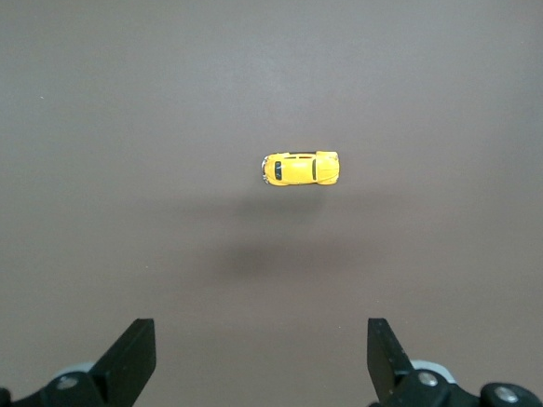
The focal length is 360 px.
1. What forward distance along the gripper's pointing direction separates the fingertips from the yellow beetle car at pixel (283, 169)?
336 millimeters
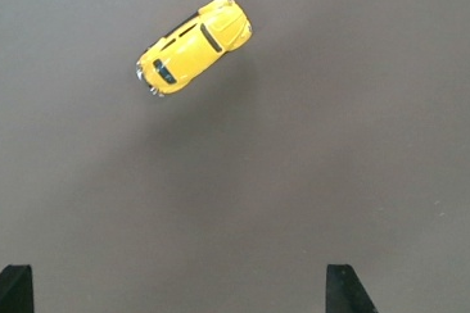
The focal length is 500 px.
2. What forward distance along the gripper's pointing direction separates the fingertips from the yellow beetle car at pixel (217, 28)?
278 millimeters
